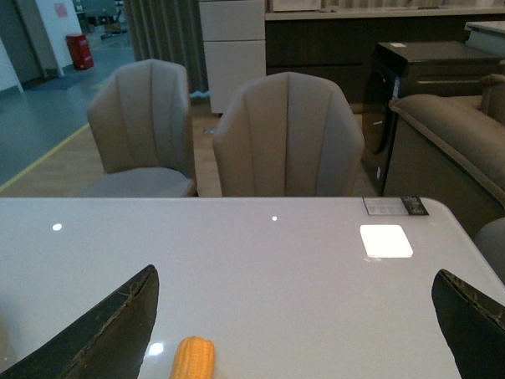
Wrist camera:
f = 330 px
| the corn at pixel (190,368) L-R distance from jaws | Left: 99mm. |
| gripper advance to level with the corn at pixel (190,368) | 161mm. |
